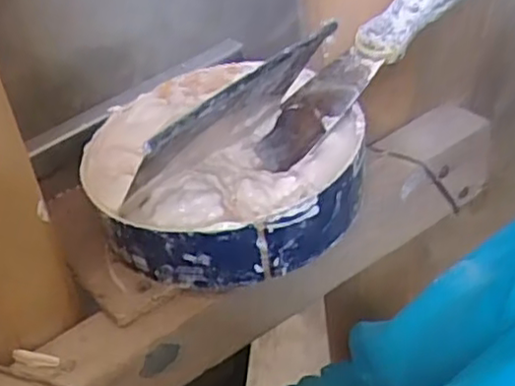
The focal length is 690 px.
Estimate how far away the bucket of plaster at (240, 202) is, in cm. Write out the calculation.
Opposite edges: (80, 175), (363, 175)
Real span ≈ 15.1 cm
Apparent span = 363 - 80 = 283 px
Distance = focal length * real span / apparent span = 690 * 15.1 / 283 = 36.8 cm
